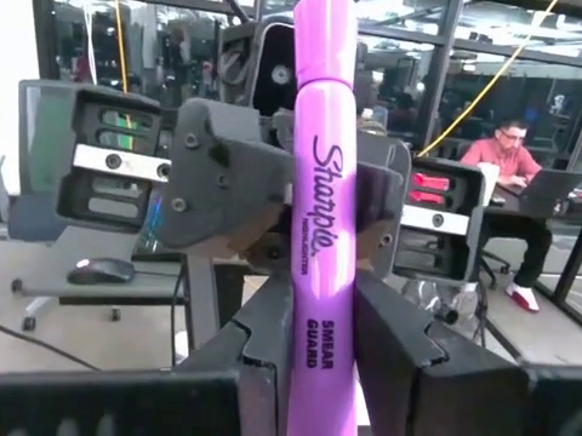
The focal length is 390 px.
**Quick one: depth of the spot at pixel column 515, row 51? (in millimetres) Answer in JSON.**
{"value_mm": 3510}

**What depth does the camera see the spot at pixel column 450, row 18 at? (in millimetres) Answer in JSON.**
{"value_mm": 3438}

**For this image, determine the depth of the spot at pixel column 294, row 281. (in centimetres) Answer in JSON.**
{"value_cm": 9.7}

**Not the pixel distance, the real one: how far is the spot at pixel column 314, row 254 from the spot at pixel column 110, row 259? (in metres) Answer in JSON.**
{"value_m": 0.835}

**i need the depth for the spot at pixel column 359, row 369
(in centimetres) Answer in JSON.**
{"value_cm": 9.1}

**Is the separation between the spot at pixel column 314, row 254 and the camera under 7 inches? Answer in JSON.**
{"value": true}

